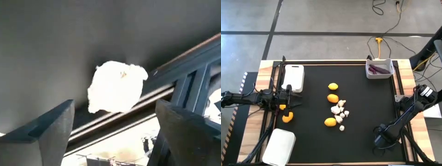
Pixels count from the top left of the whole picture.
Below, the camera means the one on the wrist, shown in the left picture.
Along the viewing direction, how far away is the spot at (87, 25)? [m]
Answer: around 0.104 m
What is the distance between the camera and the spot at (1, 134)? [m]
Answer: around 0.190 m
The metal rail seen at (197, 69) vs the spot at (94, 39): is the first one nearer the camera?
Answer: no
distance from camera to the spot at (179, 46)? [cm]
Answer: around 14.5 cm
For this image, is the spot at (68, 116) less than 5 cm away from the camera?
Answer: no
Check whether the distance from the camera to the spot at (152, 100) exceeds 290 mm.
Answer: no
